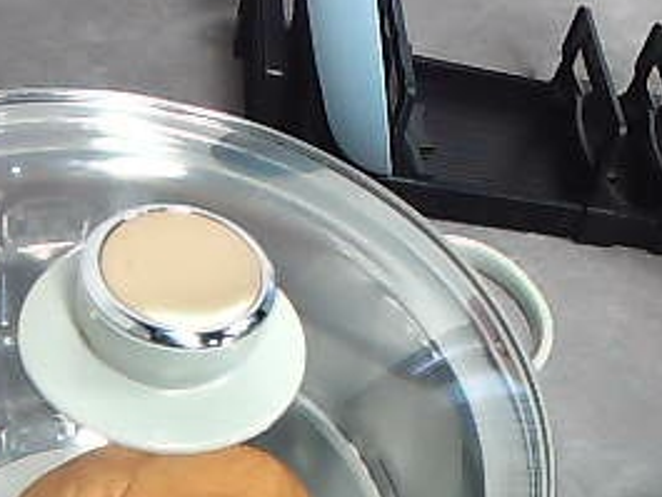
Input: whats closer to the camera the point at (86, 378) or the point at (41, 438)
Output: The point at (86, 378)
Input: Kindly provide the distance between the point at (211, 226) and the point at (48, 168). Give it in cm.
Output: 10.5 cm
Input: Which is the far one, the point at (48, 168) or the point at (211, 226)?
Output: The point at (48, 168)
Input: How far is the point at (171, 318) from me, looking through this camera (cm)?
Output: 28.0 cm
Input: How far does the camera sit from the point at (38, 18) (cm)?
Output: 64.4 cm
